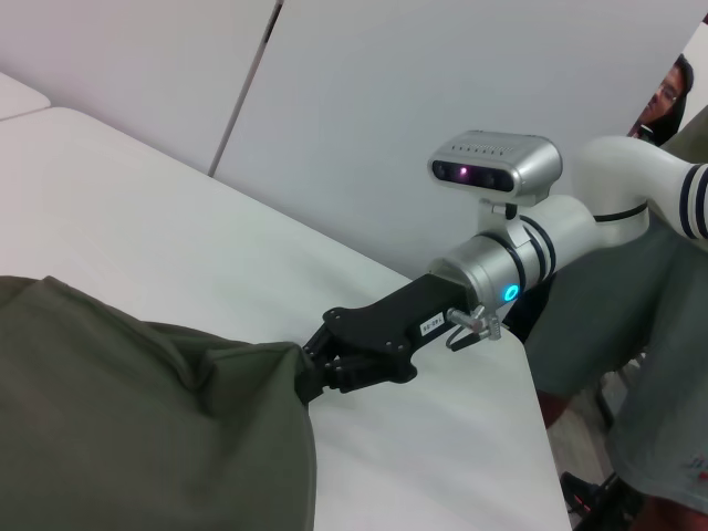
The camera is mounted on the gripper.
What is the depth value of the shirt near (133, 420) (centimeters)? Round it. I'd say 40 centimeters.
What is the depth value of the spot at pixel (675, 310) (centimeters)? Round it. I'd say 94 centimeters.
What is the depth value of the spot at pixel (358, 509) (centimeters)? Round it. I'd say 42 centimeters.
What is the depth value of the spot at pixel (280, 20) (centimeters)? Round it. I'd say 71 centimeters.
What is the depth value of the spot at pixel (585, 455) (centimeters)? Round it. I'd say 214 centimeters.
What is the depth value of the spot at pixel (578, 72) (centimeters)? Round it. I'd say 70 centimeters.
